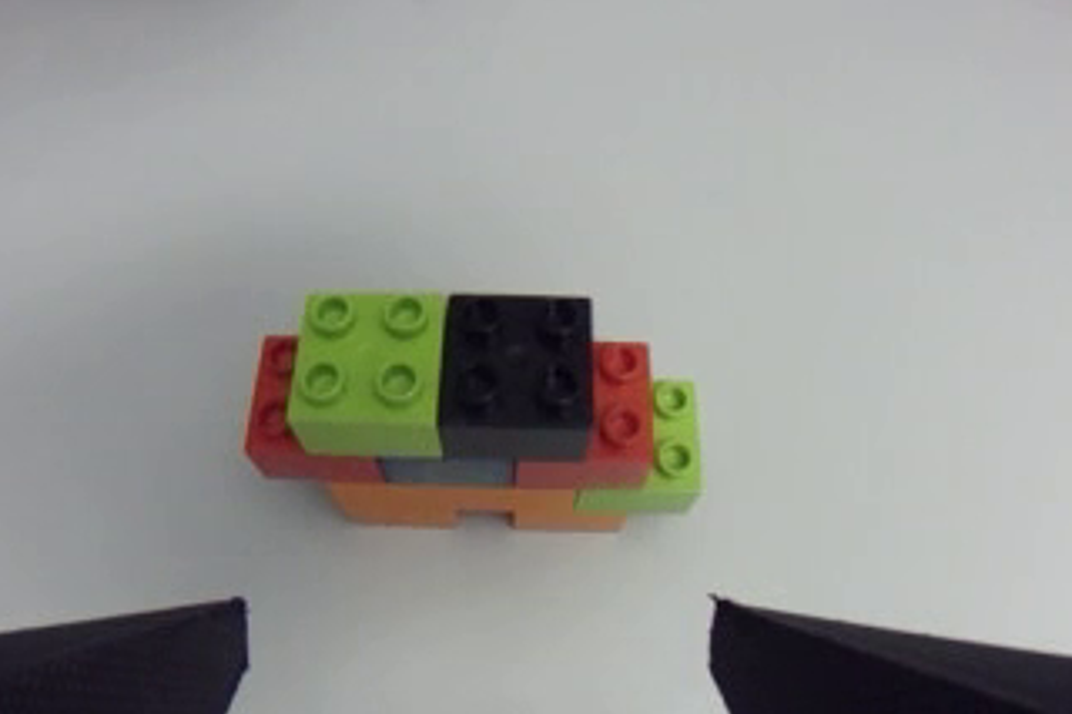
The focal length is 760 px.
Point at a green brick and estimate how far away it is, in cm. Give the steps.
Pixel: (373, 330)
Edges: (362, 453), (367, 292)
Size in the image = √((367 - 362)² + (453 - 292)²) = 161 px
Real size ≈ 3.5 cm
Depth = focal length · real size / size in the image = 760 · 3.5 / 161 = 16.5 cm
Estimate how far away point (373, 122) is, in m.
0.290
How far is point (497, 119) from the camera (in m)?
0.289
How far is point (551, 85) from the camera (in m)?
0.297
